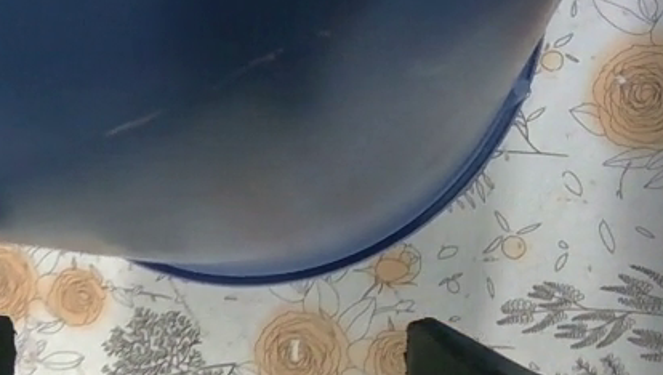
Depth estimate for point 468,266, please. Answer in a sentence.
Its depth is about 29.5 centimeters.
From this vantage point, how far off is point 638,5? Answer in a sentence.
It's 30.1 centimeters away.
Point 654,141 — depth? Answer in a sentence.
The camera is 29.6 centimeters from point 654,141.
Tell me how far into the scene point 540,201 sits, measured from the camera. Answer in a sentence.
Point 540,201 sits about 29.6 centimeters away.
For this image, is point 421,260 less than 20 centimeters away from the camera? (yes/no)
no
